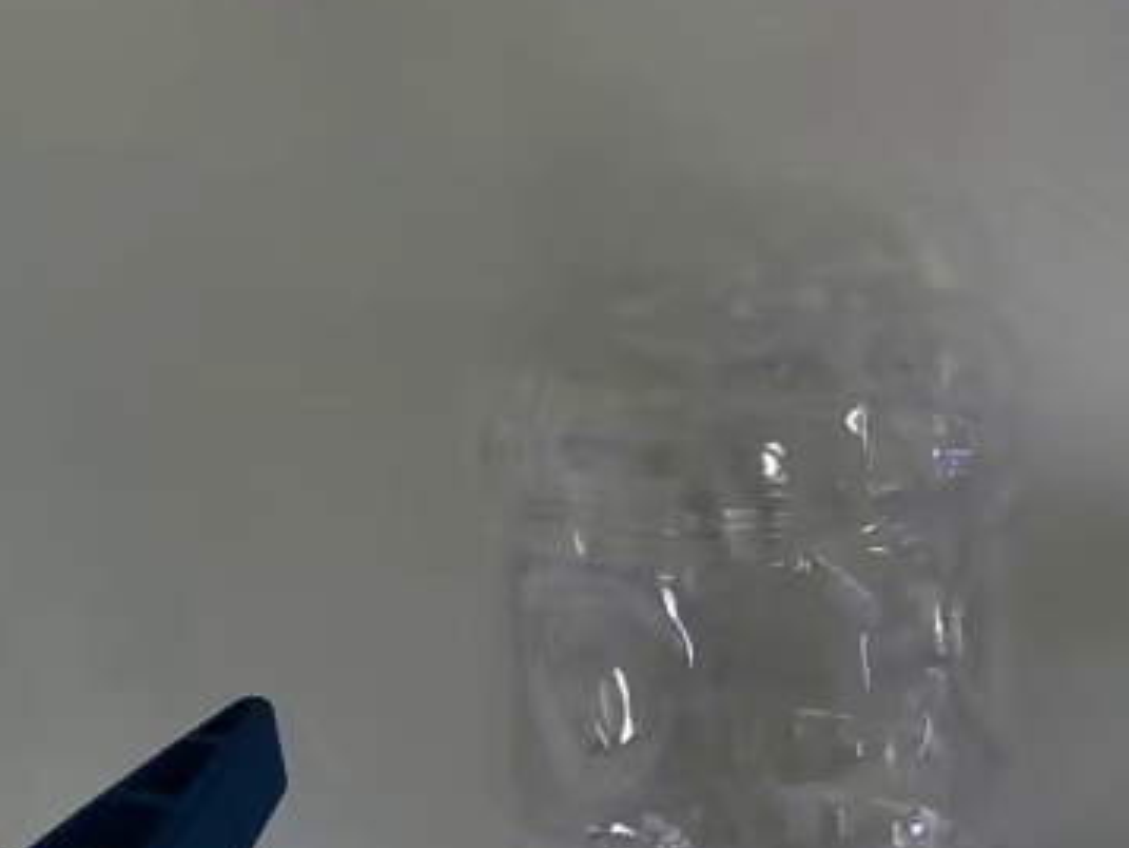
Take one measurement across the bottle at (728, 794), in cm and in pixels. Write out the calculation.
True size ≈ 6.8 cm
Opposite edges: (510, 794), (997, 794)
Apparent size = 997 - 510 = 487 px
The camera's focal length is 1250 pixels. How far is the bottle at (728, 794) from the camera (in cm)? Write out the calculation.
Distance from the camera = focal length * true size / apparent size = 1250 * 6.8 / 487 = 17.5 cm
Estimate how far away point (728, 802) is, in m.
0.169
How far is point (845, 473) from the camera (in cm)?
16.5
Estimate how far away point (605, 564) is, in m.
0.169
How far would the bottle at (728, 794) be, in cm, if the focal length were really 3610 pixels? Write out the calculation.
Distance from the camera = focal length * true size / apparent size = 3610 * 6.8 / 487 = 50.4 cm
